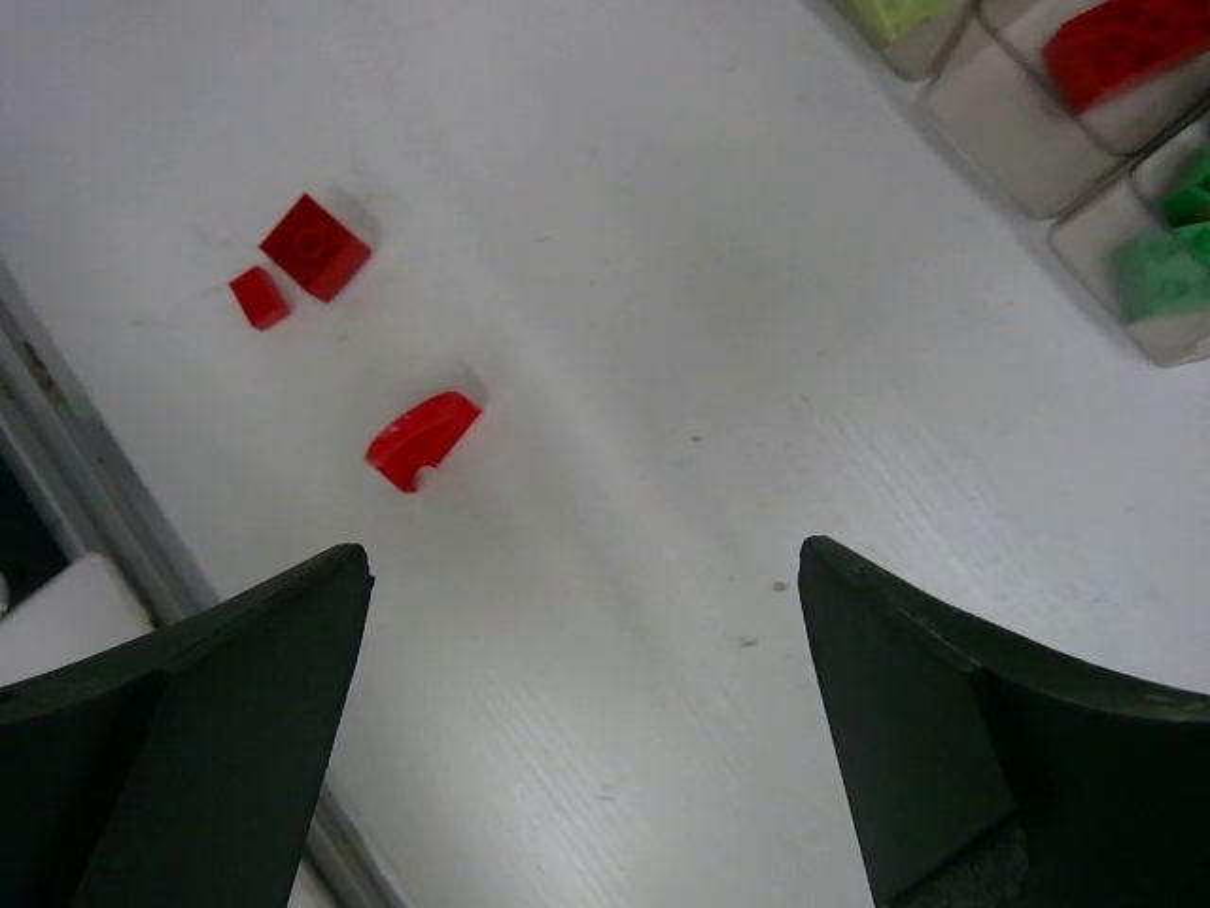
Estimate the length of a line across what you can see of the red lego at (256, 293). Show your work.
Actual size ≈ 2.5 cm
Edges: (245, 273), (274, 324)
Apparent size = √((274 − 245)² + (324 − 273)²) = 59 px
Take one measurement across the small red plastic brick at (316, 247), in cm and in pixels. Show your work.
Actual size ≈ 3.1 cm
Edges: (292, 276), (339, 222)
Apparent size = √((339 − 292)² + (276 − 222)²) = 72 px
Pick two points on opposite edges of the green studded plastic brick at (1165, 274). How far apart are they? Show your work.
Actual size ≈ 3.3 cm
Edges: (1158, 231), (1173, 315)
Apparent size = √((1173 − 1158)² + (315 − 231)²) = 85 px
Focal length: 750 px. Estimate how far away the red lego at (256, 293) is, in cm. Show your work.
Depth = focal length × actual size ÷ apparent size = 750 × 2.5 ÷ 59 = 31.8 cm
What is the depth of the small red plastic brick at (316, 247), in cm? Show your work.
Depth = focal length × actual size ÷ apparent size = 750 × 3.1 ÷ 72 = 32.3 cm
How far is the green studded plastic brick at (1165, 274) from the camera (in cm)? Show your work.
Depth = focal length × actual size ÷ apparent size = 750 × 3.3 ÷ 85 = 29.1 cm
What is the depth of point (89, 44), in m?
0.35
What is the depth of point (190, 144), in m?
0.35
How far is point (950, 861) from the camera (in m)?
0.09
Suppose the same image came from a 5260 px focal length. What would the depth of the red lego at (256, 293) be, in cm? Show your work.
Depth = focal length × actual size ÷ apparent size = 5260 × 2.5 ÷ 59 = 222.9 cm
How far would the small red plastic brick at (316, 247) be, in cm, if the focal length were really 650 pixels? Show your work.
Depth = focal length × actual size ÷ apparent size = 650 × 3.1 ÷ 72 = 28.0 cm
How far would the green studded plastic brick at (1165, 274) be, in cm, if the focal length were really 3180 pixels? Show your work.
Depth = focal length × actual size ÷ apparent size = 3180 × 3.3 ÷ 85 = 123.5 cm
